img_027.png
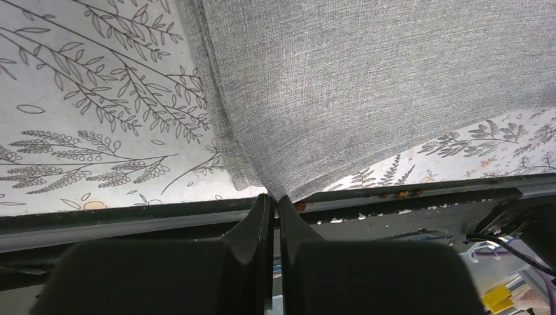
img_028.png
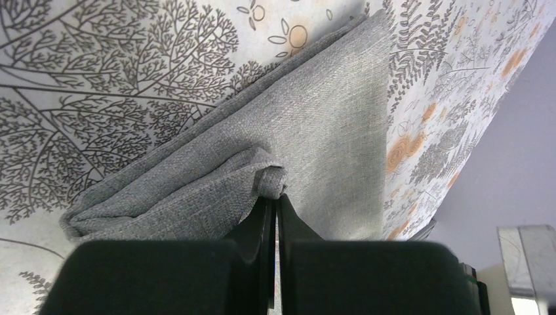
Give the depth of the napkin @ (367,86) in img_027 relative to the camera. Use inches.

5.7 inches

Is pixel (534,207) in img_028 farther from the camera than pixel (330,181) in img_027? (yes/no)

yes

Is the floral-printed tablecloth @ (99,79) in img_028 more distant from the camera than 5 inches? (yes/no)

no

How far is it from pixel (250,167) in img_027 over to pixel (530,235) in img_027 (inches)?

15.5 inches

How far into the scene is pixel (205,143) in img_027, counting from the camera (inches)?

5.6 inches

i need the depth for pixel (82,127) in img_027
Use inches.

4.6 inches

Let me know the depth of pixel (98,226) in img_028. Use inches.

4.0 inches

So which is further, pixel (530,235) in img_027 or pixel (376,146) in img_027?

pixel (530,235) in img_027

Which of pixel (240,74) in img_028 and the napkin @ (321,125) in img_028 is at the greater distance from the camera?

the napkin @ (321,125) in img_028

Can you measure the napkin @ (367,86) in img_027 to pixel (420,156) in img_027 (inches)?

3.6 inches

